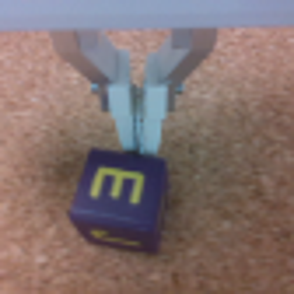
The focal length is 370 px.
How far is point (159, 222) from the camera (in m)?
0.159
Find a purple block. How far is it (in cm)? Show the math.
Pixel: (120, 201)
Opposite edges: (77, 194), (163, 206)
Size in pixels = sqrt((163 - 77)^2 + (206 - 194)^2) = 87 px
True size: about 3.6 cm
Depth = focal length * true size / size in pixels = 370 * 3.6 / 87 = 15.3 cm
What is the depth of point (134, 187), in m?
0.153
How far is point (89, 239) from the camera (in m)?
0.171
